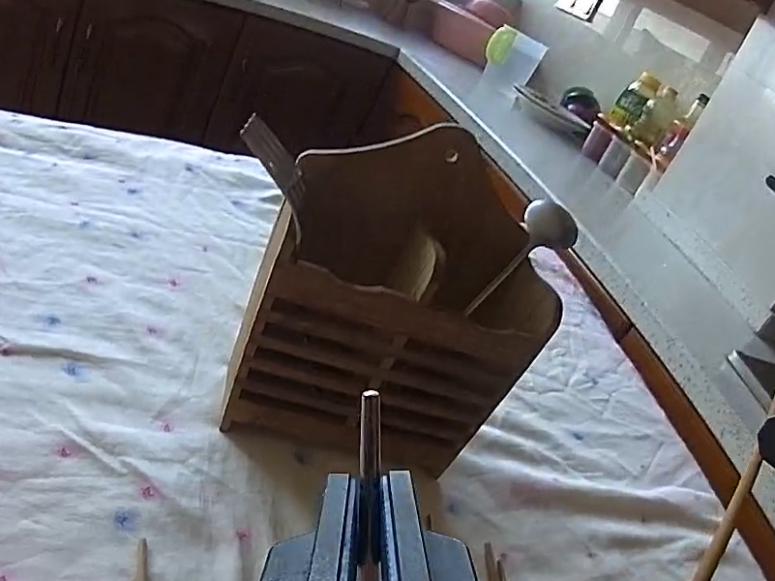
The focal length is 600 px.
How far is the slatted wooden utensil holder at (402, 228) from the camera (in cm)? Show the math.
Physical size: about 14.8 cm
Opposite edges: (382, 403), (440, 126)
Size in the image = sqrt((440 - 382)^2 + (403 - 126)^2) = 283 px
Depth = focal length * physical size / size in the image = 600 * 14.8 / 283 = 31.4 cm
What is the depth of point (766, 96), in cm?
76.5
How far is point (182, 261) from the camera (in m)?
0.420
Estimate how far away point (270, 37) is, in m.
1.172
